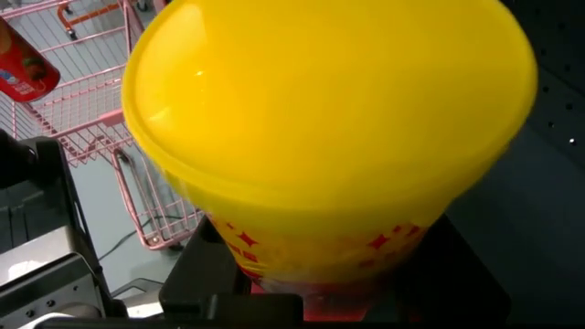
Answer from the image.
Prompt: Tell me the distance between the camera and point (524,252). Give it in cm. Round it. Write numbers in words.
Response: Twenty-four centimetres.

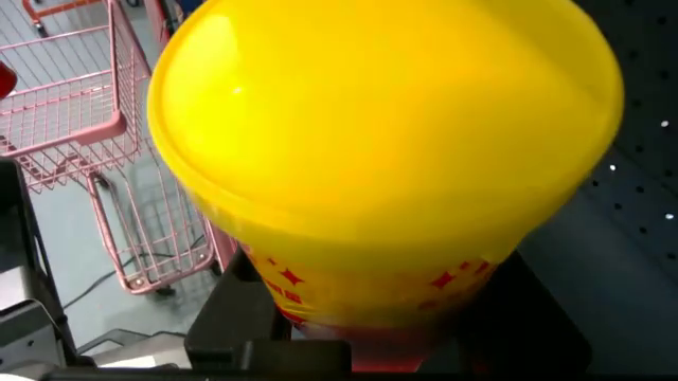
Prompt: Tell me the distance between the camera and point (634,115). Give it in cm. Round it. Write numbers in words.
Response: Twenty-five centimetres.

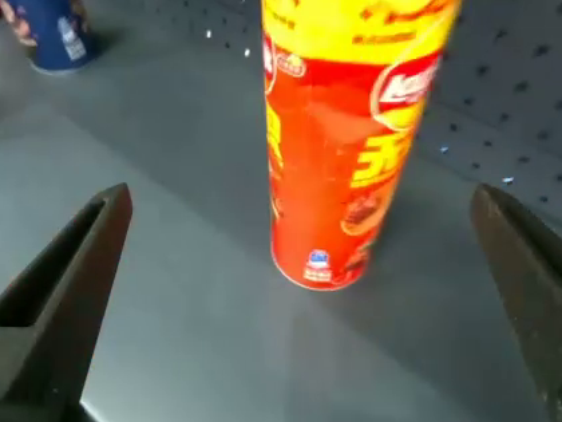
Prompt: Tell me the distance between the camera and point (105,28). Give it in cm. Round it. Write numbers in words.
Response: Forty-five centimetres.

